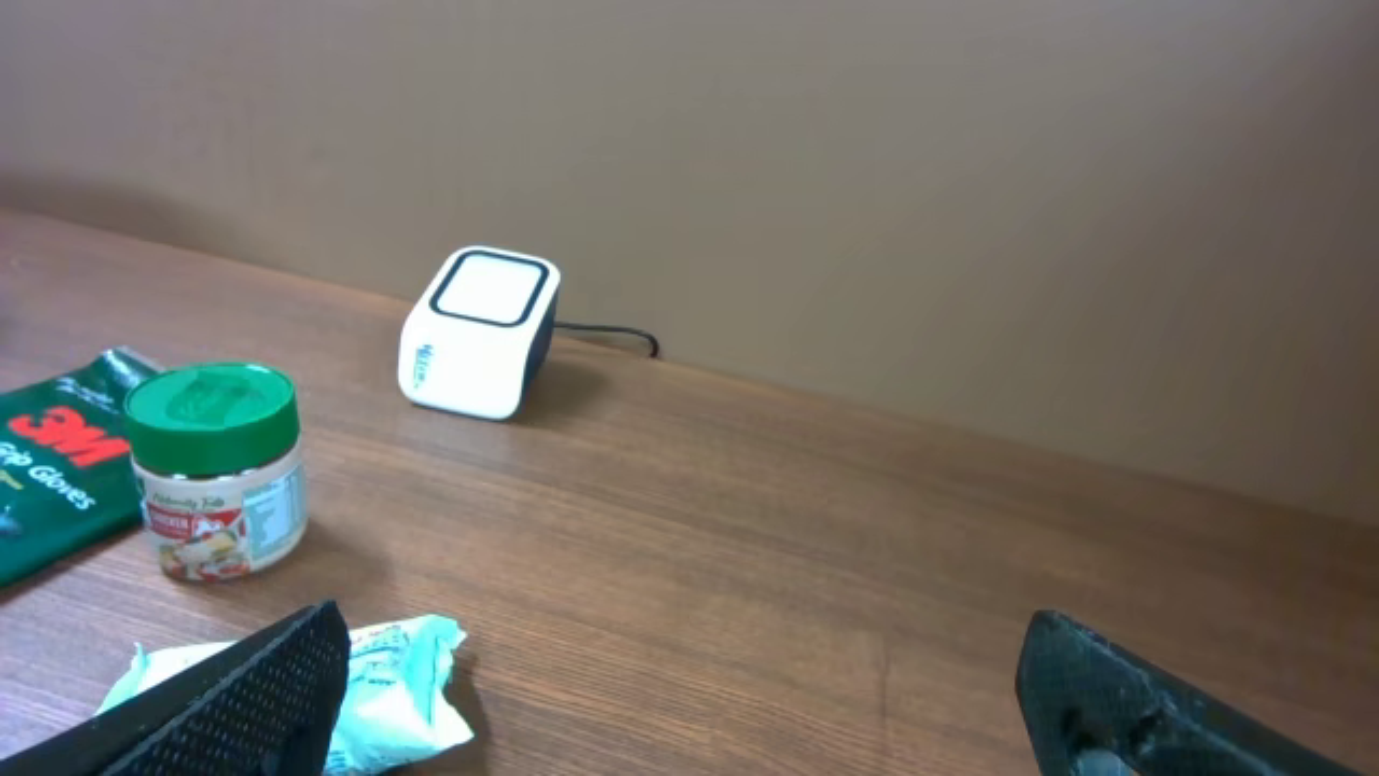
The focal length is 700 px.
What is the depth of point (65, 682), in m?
0.27
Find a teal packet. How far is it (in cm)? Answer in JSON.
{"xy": [70, 496], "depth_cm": 33.4}
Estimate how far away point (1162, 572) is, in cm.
46.8
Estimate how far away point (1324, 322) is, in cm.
53.1
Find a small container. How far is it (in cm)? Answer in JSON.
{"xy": [212, 427], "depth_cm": 29.2}
